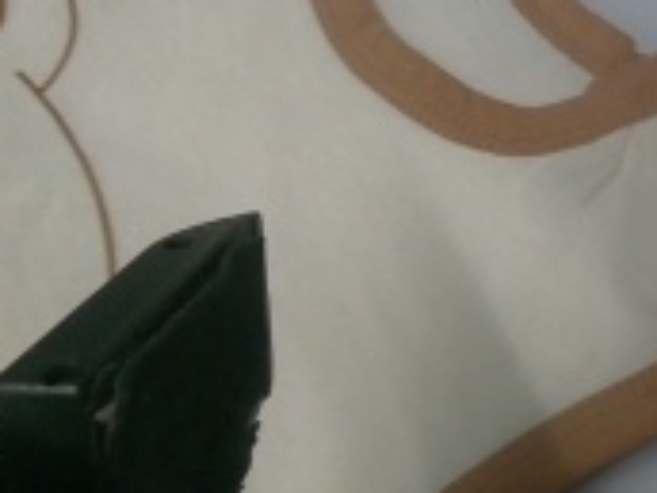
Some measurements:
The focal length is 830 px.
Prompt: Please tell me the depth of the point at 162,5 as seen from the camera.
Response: Looking through the camera, the point at 162,5 is about 0.198 m away.

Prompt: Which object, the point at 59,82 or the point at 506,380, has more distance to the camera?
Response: Of the point at 59,82 and the point at 506,380, the one farther from the camera is the point at 59,82.

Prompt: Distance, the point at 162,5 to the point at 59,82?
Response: The real-world distance between the point at 162,5 and the point at 59,82 is approximately 0.028 m.

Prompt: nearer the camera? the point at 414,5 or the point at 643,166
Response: Between the point at 414,5 and the point at 643,166, the one more in the foreground is the point at 643,166.

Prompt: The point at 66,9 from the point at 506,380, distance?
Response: In the real scene, the point at 66,9 and the point at 506,380 are separated by 0.132 m, point to point.

